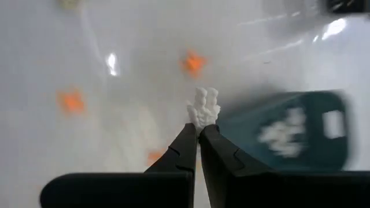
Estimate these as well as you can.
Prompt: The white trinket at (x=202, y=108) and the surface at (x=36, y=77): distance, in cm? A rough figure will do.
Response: Looks like 18 cm.

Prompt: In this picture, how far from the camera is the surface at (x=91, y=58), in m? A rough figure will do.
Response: 0.19 m, roughly.

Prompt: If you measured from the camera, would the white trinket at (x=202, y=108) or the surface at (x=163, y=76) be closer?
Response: That would be the white trinket at (x=202, y=108).

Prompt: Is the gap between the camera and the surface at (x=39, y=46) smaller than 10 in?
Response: Yes

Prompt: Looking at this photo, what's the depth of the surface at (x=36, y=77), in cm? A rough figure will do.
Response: I'd estimate 19 cm.

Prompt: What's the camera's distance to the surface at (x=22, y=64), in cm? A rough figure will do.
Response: Maybe 18 cm.

